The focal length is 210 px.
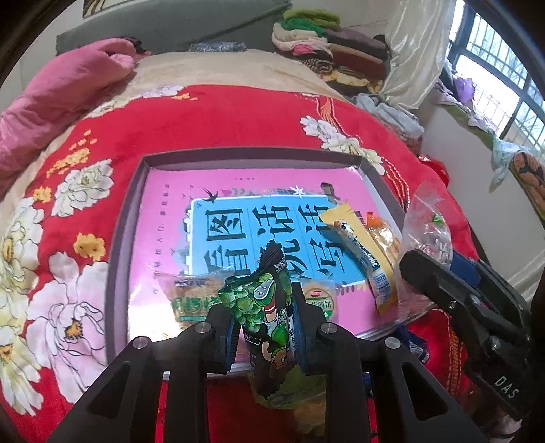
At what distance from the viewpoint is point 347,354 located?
0.062 meters

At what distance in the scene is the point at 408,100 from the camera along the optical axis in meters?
1.023

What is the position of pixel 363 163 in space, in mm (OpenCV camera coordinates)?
(138, -102, 273)

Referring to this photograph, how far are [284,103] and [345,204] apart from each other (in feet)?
1.139

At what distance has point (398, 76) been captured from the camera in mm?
1020

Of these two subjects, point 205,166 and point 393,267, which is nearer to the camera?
point 393,267

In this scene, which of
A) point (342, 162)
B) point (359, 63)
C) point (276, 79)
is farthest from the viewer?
point (359, 63)

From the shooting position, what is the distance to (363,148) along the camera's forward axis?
0.345 m

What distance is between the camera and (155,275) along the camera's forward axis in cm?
16.2

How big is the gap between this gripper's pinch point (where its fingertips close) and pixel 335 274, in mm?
87

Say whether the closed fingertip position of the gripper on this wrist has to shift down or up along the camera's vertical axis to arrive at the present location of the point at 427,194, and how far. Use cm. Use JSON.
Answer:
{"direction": "up", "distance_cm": 5.7}

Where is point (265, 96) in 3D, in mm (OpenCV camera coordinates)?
(-8, -325, 427)

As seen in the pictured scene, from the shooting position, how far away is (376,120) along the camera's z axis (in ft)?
1.558

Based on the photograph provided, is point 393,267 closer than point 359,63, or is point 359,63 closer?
point 393,267

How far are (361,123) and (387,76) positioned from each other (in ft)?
4.668

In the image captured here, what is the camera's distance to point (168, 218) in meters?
0.196

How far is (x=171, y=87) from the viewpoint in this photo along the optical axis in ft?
1.327

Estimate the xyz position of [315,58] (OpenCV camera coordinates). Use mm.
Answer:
(333, -1231, 1078)

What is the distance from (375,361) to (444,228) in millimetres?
86

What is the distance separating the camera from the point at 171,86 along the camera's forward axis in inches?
15.91

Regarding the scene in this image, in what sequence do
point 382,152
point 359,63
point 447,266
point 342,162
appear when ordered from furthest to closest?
point 359,63
point 382,152
point 342,162
point 447,266

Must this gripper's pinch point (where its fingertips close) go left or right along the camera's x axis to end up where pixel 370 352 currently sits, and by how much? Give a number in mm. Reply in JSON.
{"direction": "right", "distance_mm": 40}

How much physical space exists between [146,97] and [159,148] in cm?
25.4

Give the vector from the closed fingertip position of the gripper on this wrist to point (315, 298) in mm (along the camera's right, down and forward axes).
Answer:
(35, 14, 18)

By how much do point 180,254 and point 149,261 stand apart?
0.098ft

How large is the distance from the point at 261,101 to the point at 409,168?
0.346m

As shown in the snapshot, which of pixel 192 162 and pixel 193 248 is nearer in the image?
pixel 193 248
